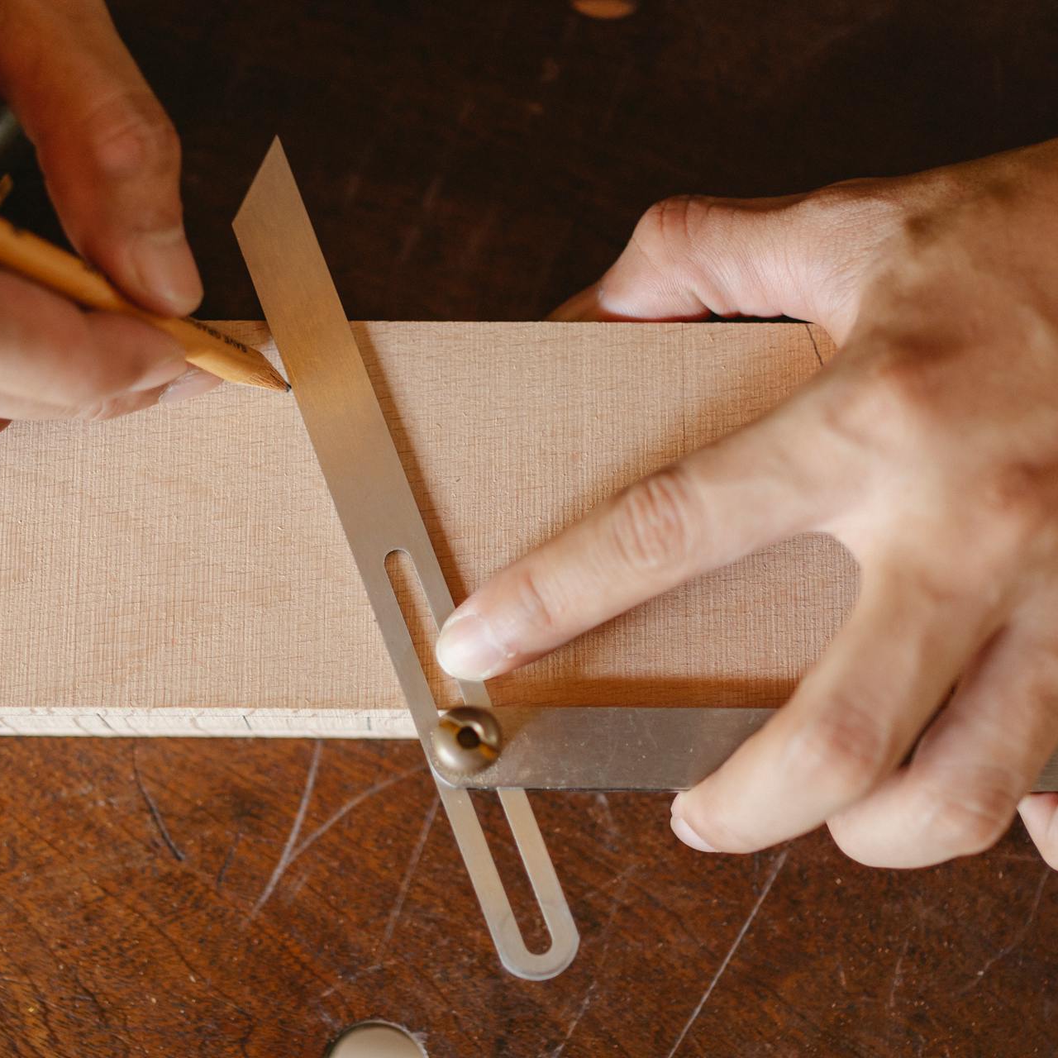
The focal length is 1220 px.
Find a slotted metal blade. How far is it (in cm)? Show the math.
Pixel: (381, 527)
Edges: (260, 172), (545, 978)
Span in the image = sqrt((545 - 260)^2 + (978 - 172)^2) = 855 px
Actual span: about 17.3 cm
Depth = focal length * actual span / span in the image = 1220 * 17.3 / 855 = 24.7 cm
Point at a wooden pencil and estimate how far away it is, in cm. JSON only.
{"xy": [111, 298], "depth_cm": 21.4}
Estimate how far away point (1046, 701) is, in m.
0.223
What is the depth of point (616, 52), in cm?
33.7
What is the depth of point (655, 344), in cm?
24.9
